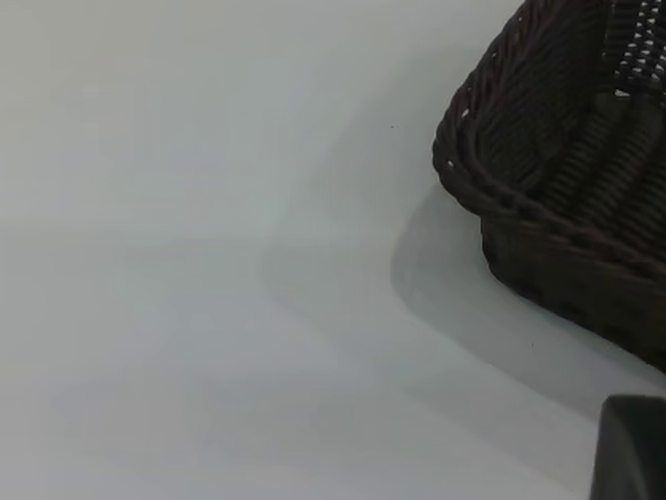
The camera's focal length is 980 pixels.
* **the surface at (334, 163) distance to camera:** 51.4cm
* **range to the surface at (523, 392):** 44.3cm
* **the surface at (265, 123) depth value:** 52.7cm
* **Distance (the surface at (334, 163), the surface at (534, 425)):** 17.0cm
* **the surface at (138, 91) z-depth:** 53.9cm
* **3D dist the surface at (138, 91) to the surface at (395, 155):** 14.7cm
* **closer one (the surface at (296, 497), the surface at (395, 155)):** The surface at (296, 497)
